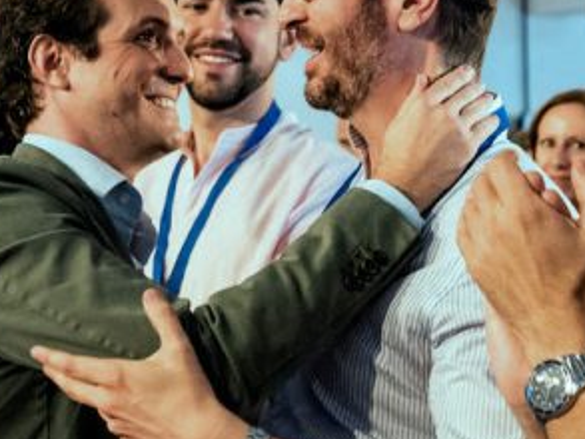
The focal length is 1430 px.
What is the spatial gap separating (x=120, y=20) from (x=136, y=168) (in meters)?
0.22

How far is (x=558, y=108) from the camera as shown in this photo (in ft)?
14.3

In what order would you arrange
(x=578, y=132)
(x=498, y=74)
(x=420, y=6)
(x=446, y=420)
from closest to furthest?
(x=446, y=420)
(x=420, y=6)
(x=578, y=132)
(x=498, y=74)

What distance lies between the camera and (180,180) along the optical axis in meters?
3.21

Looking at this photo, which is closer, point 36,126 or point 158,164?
point 36,126

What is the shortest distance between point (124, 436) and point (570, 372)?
53 centimetres

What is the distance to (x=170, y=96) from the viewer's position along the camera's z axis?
2.20 metres

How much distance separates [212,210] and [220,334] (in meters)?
1.36

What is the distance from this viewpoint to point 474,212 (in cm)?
141

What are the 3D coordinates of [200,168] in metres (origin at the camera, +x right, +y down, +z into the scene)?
(-0.20, -0.11, 3.20)

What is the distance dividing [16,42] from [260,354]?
2.58ft

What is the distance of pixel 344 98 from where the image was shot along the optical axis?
6.55 ft

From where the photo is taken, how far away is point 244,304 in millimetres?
1654

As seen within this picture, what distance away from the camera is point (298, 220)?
2.84 metres

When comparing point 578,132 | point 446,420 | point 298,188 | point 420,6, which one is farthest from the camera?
point 578,132

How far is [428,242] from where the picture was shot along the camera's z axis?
1.74 meters

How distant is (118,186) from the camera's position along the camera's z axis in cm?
205

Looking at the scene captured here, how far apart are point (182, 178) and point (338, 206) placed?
4.97ft

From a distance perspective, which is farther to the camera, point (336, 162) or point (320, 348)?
point (336, 162)

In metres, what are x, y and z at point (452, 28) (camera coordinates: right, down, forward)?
(0.22, -0.27, 1.99)

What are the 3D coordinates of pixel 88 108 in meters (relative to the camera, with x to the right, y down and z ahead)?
(-0.30, -0.16, 2.13)

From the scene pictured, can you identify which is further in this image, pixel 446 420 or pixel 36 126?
pixel 36 126

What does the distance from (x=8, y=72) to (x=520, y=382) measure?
114 cm
